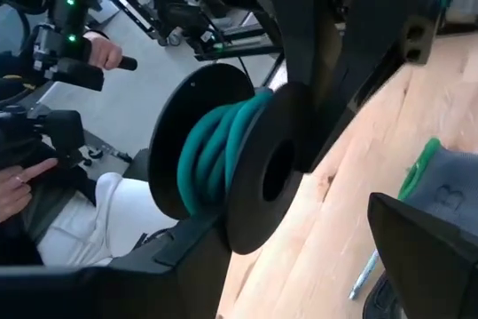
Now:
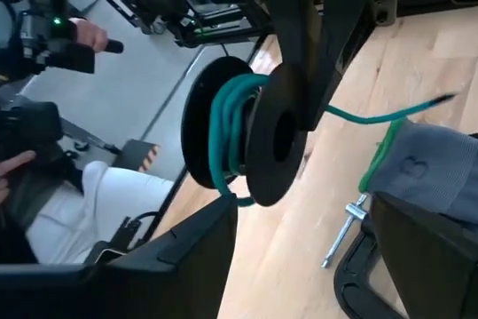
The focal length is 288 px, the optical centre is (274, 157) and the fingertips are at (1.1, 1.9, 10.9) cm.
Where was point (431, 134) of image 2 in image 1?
[466, 162]
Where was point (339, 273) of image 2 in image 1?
[368, 306]
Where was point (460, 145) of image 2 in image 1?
out of view
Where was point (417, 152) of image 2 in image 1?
[452, 180]
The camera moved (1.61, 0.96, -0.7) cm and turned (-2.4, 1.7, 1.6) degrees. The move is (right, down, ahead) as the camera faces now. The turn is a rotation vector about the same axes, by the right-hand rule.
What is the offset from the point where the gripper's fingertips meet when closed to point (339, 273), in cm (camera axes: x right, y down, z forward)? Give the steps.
In image 1: (368, 306)
Lens distortion: small
With the camera's turn undone = (368, 306) rotated by (2.4, -1.7, -1.6) degrees = (361, 287)
Parallax in x = 361 - 339 = 22 px
Pixels from centre = 361 - 274 = 87 px
Depth = (focal length × move right - pixels from centre × move ahead) / parallax = (288 × 1.61 - 87 × (-0.7)) / 22 = (463.68 - (-60.9)) / 22 = 524.58 / 22 = 23.8 cm
Right of the camera = (x - centre x) × depth / focal length = (339 - 274) × 23.8 / 288 = 5.4 cm
Down from the camera = (y - centre y) × depth / focal length = (273 - 157) × 23.8 / 288 = 9.6 cm
Offset = (right, down, depth) - fingertips = (5.4, 9.6, 23.8) - (1.1, 1.9, 10.9) = (4.3, 7.7, 12.9) cm
Between the fingers? no
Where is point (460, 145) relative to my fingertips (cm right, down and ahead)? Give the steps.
In image 1: out of view, so can't triangulate
Depth by eye ≈ 22.4 cm
Right of the camera = (x - centre x) × depth / focal length = (460 - 274) × 22.4 / 288 = 14.5 cm
Down from the camera = (y - centre y) × depth / focal length = (145 - 157) × 22.4 / 288 = -0.9 cm
Offset = (right, down, depth) - fingertips = (14.5, -0.9, 22.4) - (1.1, 1.9, 10.9) = (13.4, -2.8, 11.5) cm
Between the fingers? no
